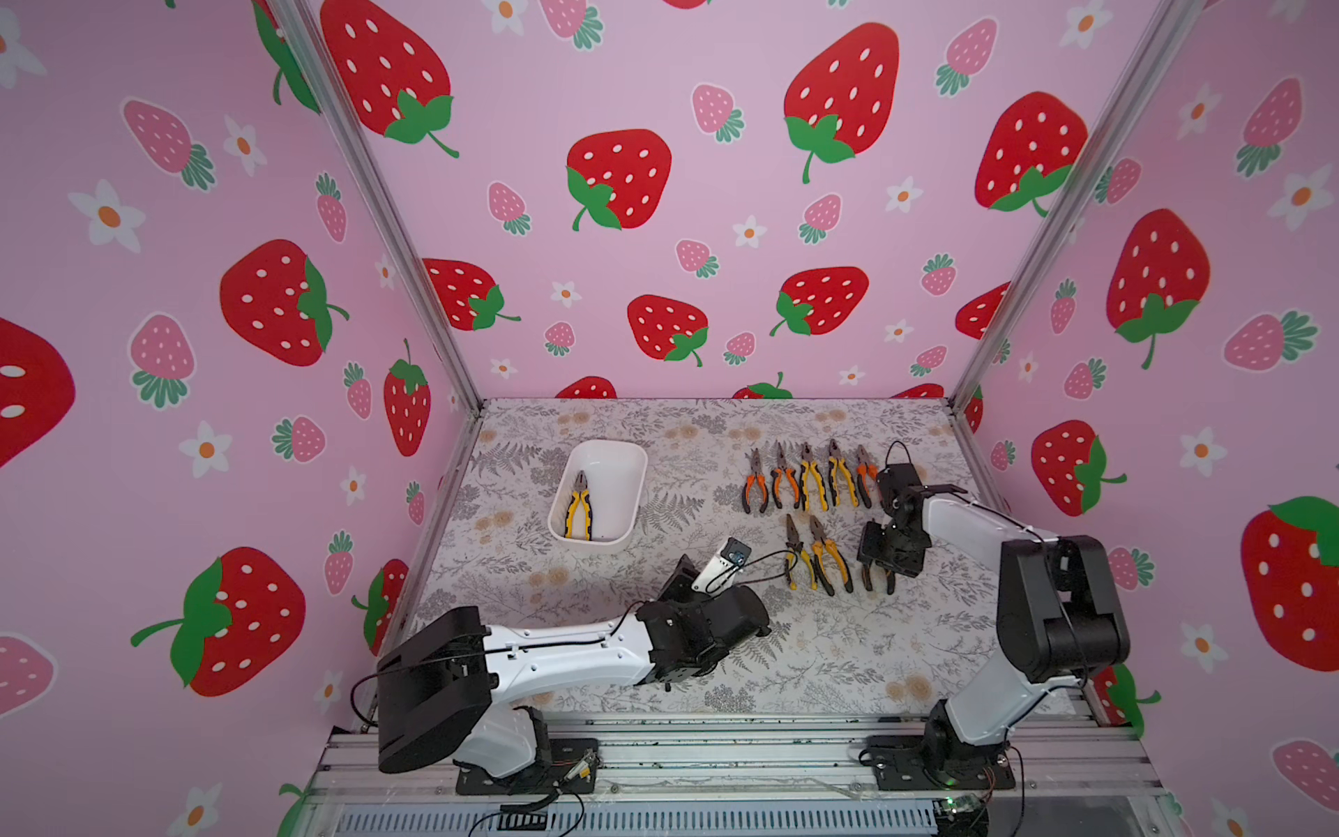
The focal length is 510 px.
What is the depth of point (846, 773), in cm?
75.2
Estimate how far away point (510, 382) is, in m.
1.22
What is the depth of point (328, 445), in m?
0.77
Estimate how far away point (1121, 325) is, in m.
0.80
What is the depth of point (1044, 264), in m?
0.96
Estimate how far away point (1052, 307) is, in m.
0.96
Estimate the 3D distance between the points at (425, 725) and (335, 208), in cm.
78.8
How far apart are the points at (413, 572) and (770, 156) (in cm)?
100.9
